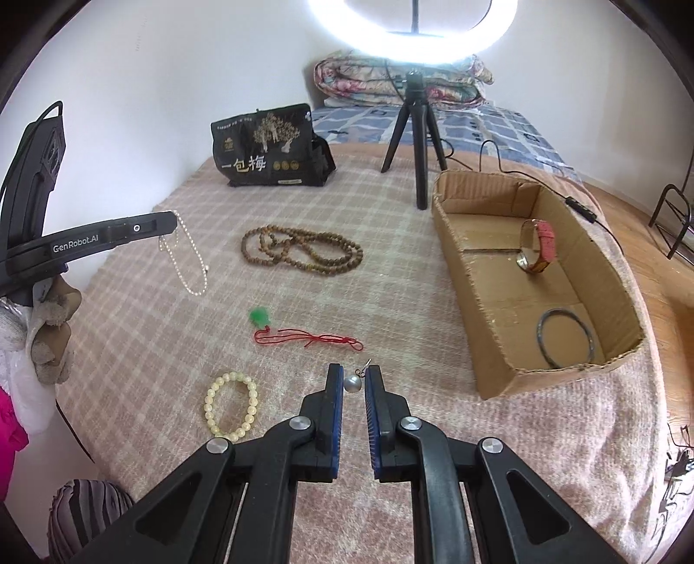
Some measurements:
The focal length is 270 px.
The z-distance from the camera to pixel <276, 213> is 379 mm.
The camera sees pixel <534, 168> at a depth of 430 mm.
Looking at the pearl earring @ <353, 385> and pixel <173, 433>, what sits nearer the lens is the pearl earring @ <353, 385>.
The camera depth at pixel <403, 192> is 378 mm.
In this photo, of pixel <330, 418> and pixel <396, 273>, the one closer to the camera is pixel <330, 418>.
The image puts pixel <347, 293> at a depth of 265 mm.
